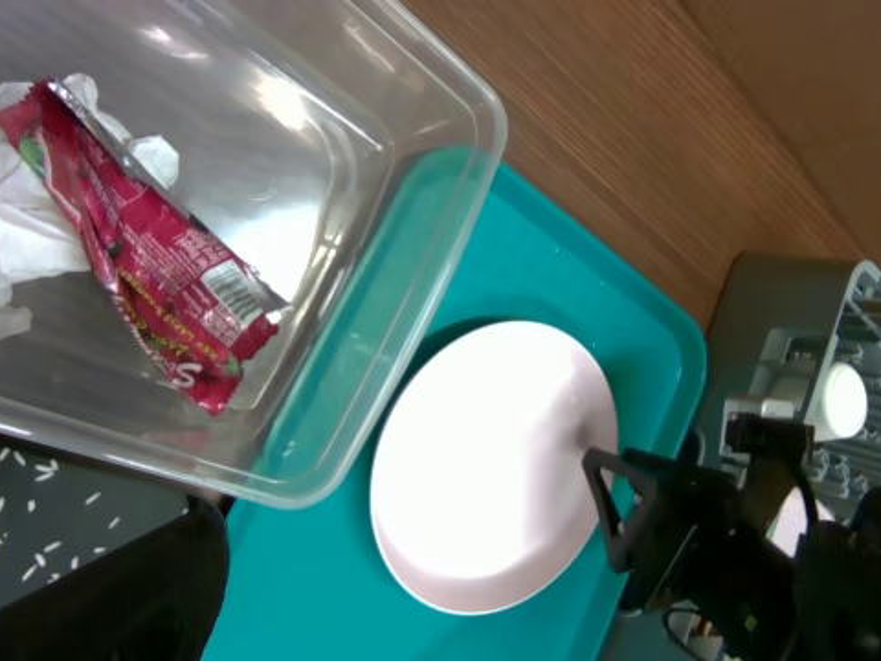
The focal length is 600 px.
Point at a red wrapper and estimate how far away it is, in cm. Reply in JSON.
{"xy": [188, 291], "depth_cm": 26.1}
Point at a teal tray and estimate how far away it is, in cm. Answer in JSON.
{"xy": [318, 604], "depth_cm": 33.3}
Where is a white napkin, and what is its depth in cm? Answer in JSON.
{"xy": [0, 235], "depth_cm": 21.4}
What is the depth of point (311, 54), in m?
0.281
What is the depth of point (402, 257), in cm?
28.3
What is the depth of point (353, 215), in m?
0.318
